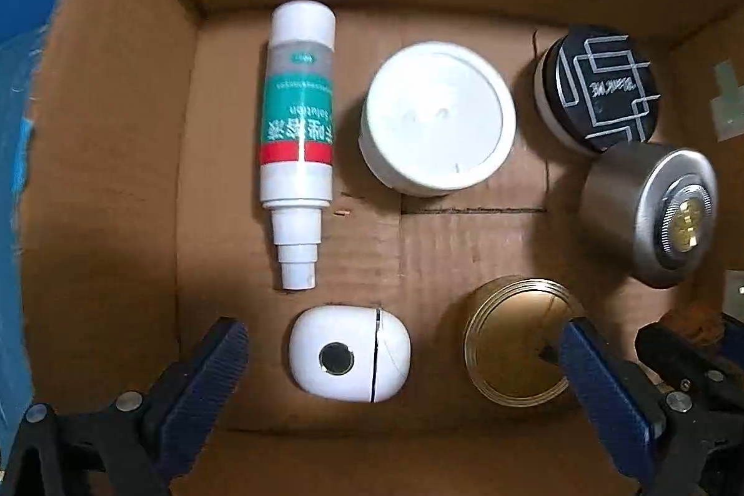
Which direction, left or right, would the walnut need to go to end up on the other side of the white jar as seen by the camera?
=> Left
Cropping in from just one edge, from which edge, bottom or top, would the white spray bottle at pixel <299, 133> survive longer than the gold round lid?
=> Bottom
